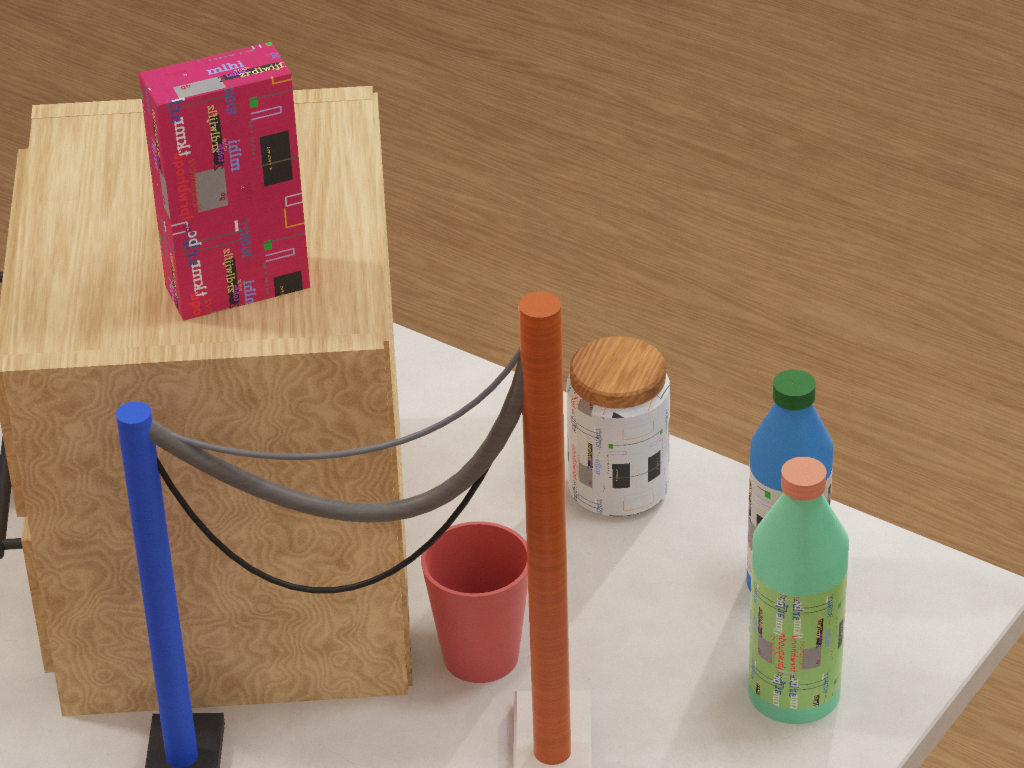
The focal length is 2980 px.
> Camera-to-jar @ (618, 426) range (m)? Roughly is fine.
Around 2.2 m.
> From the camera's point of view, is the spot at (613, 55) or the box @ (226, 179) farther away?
The spot at (613, 55) sits farther back.
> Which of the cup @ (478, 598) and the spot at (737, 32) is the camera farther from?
The spot at (737, 32), I'd say.
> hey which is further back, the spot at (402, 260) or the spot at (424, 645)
I'd go with the spot at (402, 260).
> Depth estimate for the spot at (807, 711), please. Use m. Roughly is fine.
It's about 2.1 m away.
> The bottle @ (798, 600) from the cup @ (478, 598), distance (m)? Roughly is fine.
It comes to 0.2 m.
